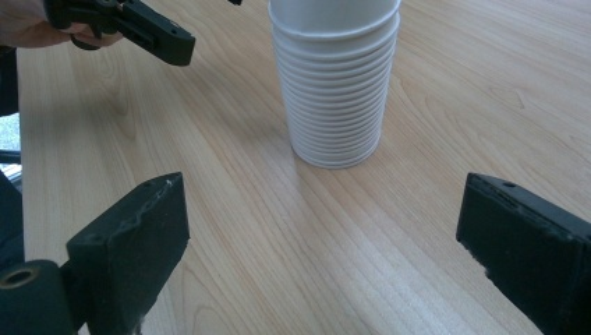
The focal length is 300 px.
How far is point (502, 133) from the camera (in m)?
0.232
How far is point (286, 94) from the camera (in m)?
0.193
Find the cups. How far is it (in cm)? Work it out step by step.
Pixel: (338, 84)
Edges: (280, 84), (388, 84)
Size in pixels = 388 - 280 = 108 px
Physical size ≈ 6.5 cm
Depth = focal length · physical size / size in pixels = 300 · 6.5 / 108 = 18.1 cm
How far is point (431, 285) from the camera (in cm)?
17.6
